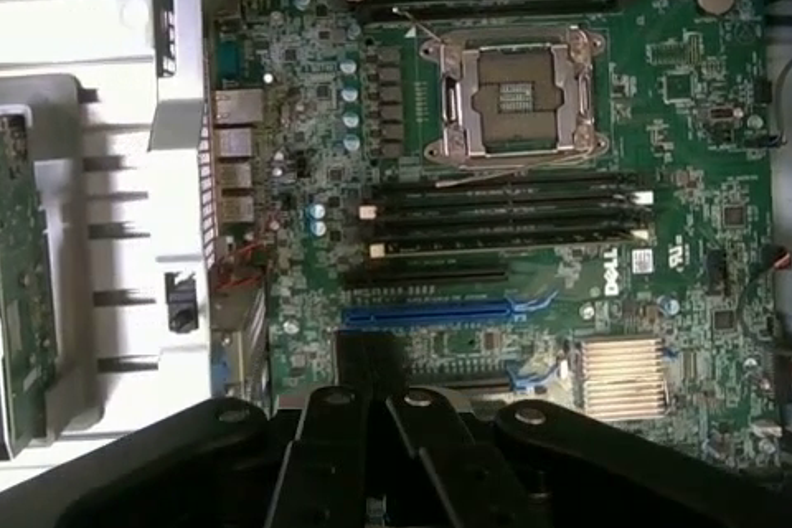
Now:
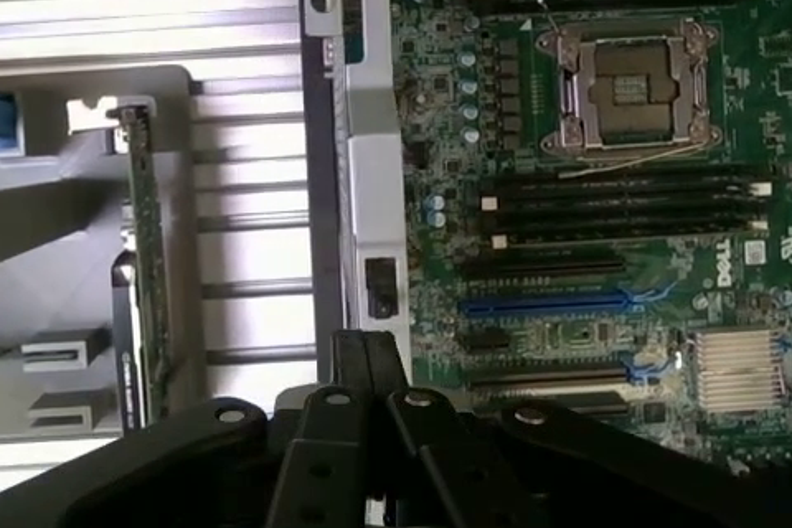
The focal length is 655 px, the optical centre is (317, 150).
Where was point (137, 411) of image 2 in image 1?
[0, 421]
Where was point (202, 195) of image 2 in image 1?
[93, 202]
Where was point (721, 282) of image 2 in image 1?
[609, 291]
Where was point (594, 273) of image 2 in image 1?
[479, 281]
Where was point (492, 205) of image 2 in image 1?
[370, 214]
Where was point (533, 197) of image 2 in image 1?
[418, 205]
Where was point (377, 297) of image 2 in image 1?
[177, 312]
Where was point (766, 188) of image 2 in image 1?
[648, 197]
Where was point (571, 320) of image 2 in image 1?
[457, 330]
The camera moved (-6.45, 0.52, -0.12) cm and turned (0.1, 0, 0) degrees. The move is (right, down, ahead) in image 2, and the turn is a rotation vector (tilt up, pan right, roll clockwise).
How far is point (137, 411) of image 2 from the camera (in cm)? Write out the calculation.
Match in image 1: (0, 421)
Lens distortion: small
Without the rotation = (0, 421) rotated by (-0.1, 0, 0) degrees = (0, 422)
Shift in x = 0 − 137 = -137 px
Pixels from centre = 0 − 317 = -317 px
Depth = (focal length × move right − pixels from centre × move ahead) / shift = (655 × (-6.45) − (-317) × (-0.12)) / (-137) = (-4224.75 − 38.04) / (-137) = -4262.79 / (-137) = 31.1 cm
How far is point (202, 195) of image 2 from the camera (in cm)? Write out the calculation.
Match in image 1: (93, 202)
Lens distortion: small
Without the rotation = (93, 202) rotated by (-0.1, 0, 0) degrees = (93, 203)
Shift in x = 93 − 202 = -109 px
Pixels from centre = 93 − 317 = -224 px
Depth = (focal length × move right − pixels from centre × move ahead) / shift = (655 × (-6.45) − (-224) × (-0.12)) / (-109) = (-4224.75 − 26.88) / (-109) = -4251.63 / (-109) = 39.0 cm
